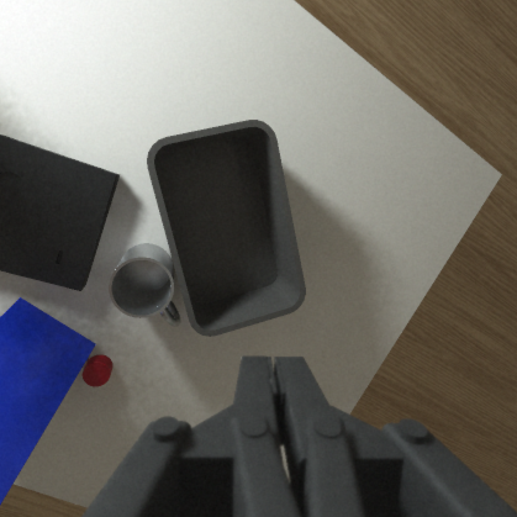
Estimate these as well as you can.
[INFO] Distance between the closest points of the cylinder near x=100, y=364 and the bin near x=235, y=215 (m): 0.126
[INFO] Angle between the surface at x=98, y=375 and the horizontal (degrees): 0
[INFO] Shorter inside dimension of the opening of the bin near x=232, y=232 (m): 0.121
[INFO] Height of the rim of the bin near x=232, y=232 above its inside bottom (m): 0.086
